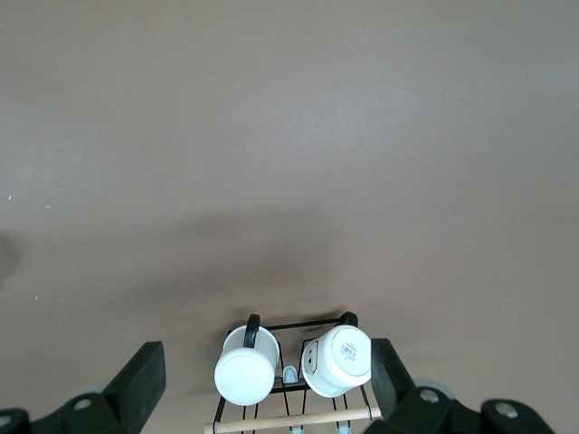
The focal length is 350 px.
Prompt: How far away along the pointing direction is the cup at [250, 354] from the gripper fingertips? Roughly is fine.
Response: 0.32 metres.

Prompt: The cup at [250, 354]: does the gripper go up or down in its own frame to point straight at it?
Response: Down.

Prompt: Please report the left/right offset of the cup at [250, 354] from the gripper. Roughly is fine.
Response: 0.05 metres to the left.

